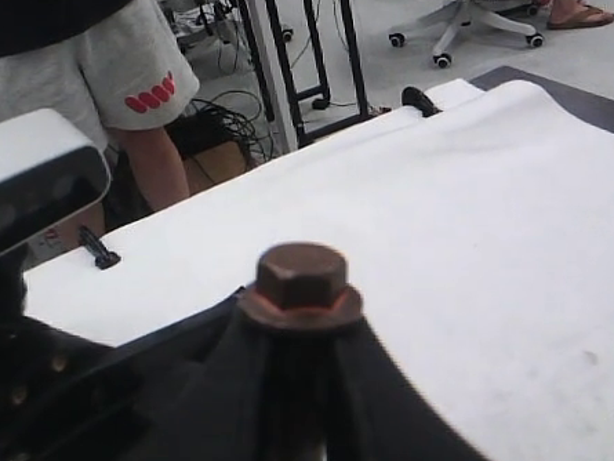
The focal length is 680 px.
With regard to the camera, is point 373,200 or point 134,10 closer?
point 373,200

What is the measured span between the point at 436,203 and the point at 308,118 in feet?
6.375

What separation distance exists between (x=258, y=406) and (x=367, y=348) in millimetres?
19

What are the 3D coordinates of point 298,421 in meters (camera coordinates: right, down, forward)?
(-0.001, 0.032, 0.117)

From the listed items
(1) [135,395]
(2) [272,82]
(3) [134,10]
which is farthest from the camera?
(2) [272,82]

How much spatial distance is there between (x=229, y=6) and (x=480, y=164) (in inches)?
104.76

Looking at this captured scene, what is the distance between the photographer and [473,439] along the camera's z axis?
1.425ft

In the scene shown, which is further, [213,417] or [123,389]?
[123,389]

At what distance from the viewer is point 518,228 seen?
0.592 m

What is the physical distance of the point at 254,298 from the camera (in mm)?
117

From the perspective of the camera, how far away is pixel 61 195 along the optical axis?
7.33 inches

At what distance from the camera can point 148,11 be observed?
126.9 centimetres

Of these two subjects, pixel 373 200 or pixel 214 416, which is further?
pixel 373 200

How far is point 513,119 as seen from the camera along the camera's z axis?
0.724 m

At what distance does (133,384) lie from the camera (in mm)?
197

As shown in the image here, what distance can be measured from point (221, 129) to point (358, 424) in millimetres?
2139

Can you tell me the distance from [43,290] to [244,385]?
24.37 inches

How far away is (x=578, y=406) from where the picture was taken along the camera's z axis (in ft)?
1.443

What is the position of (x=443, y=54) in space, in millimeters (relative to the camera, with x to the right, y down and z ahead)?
(561, -722, 2727)

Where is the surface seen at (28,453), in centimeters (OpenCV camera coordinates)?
(-6.9, 5.5, 17.3)

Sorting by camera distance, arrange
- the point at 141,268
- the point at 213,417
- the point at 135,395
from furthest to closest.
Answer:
the point at 141,268, the point at 135,395, the point at 213,417

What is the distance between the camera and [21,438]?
17.1cm

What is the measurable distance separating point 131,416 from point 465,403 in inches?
12.37
